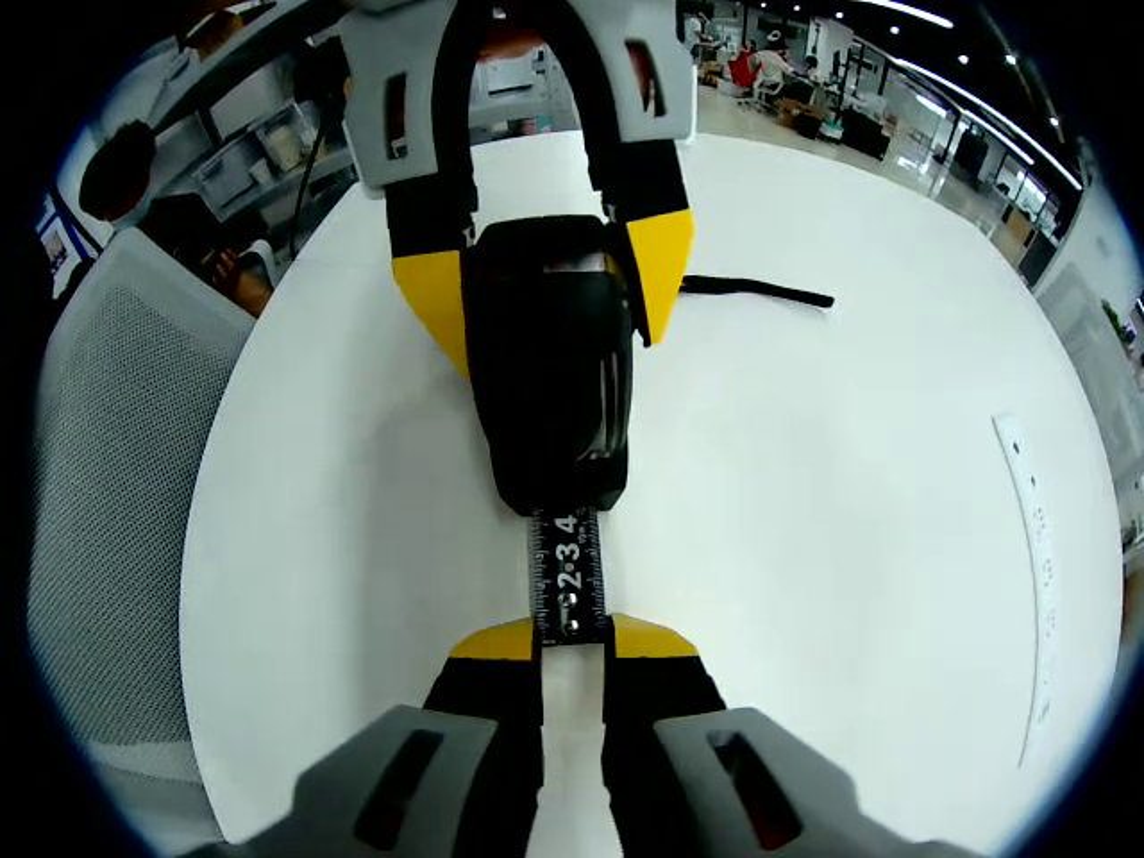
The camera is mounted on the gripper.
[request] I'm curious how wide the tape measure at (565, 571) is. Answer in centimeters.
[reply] 2.3 centimeters
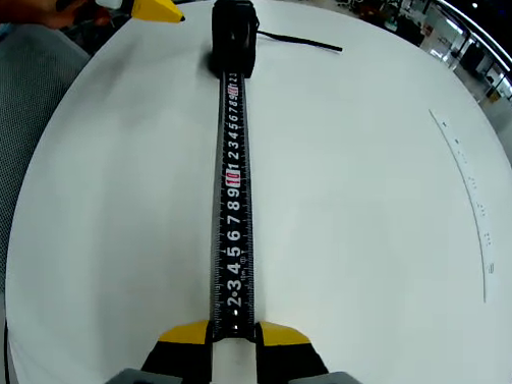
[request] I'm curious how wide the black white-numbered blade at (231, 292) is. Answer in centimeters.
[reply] 2.2 centimeters
